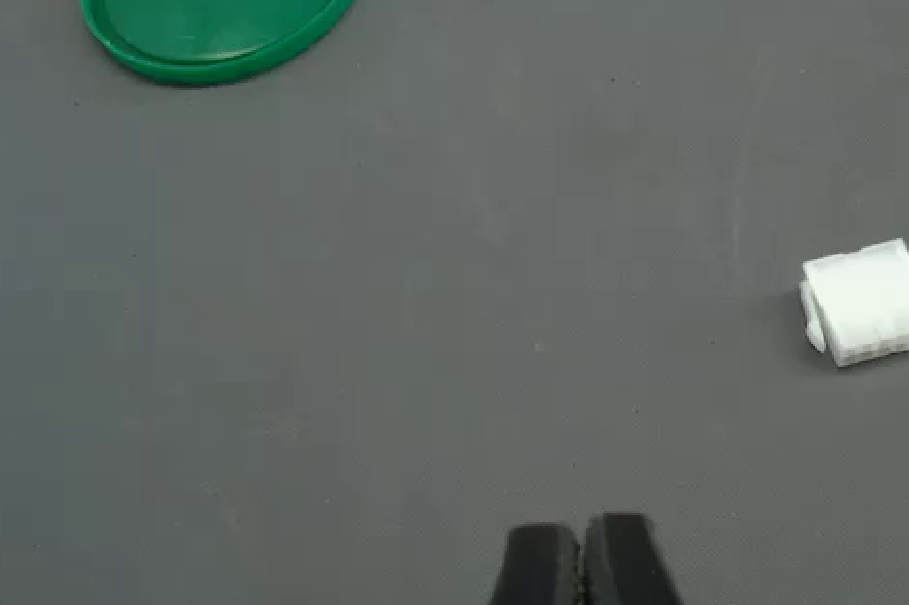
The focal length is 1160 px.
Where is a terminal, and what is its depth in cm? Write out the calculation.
Position in the image: (869, 304)
Edges: (857, 252), (883, 356)
Span in pixels = √((883 − 857)² + (356 − 252)²) = 107 px
Real span ≈ 2.6 cm
Distance from the camera = focal length × real span / span in pixels = 1160 × 2.6 / 107 = 28.2 cm
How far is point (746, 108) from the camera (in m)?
0.33
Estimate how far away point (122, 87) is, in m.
0.35
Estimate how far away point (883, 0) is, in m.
0.34
